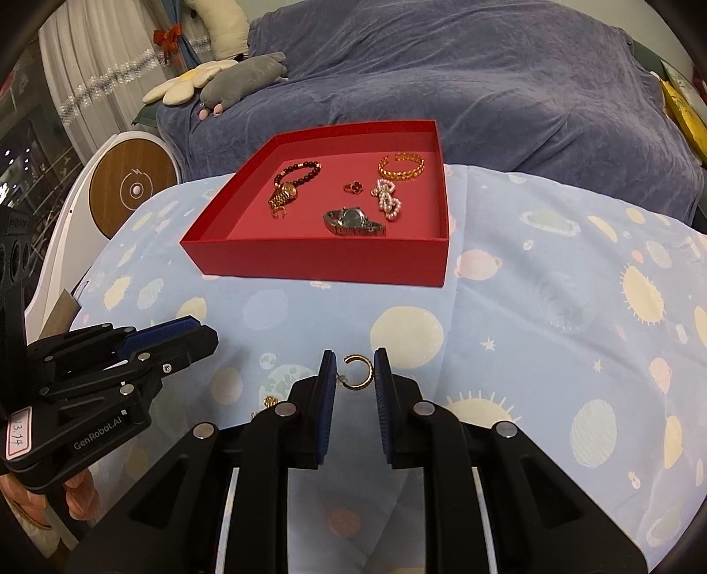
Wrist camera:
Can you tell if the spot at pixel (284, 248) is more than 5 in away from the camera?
yes
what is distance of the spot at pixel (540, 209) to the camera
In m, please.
Depth: 0.227 m.
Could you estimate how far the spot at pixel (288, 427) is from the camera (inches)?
About 2.8 in from the camera.
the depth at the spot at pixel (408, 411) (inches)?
It's 3.1 in away.
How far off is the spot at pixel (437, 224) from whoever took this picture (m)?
Maybe 0.242 m.
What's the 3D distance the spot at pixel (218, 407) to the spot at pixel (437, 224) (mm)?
I get 243 mm.
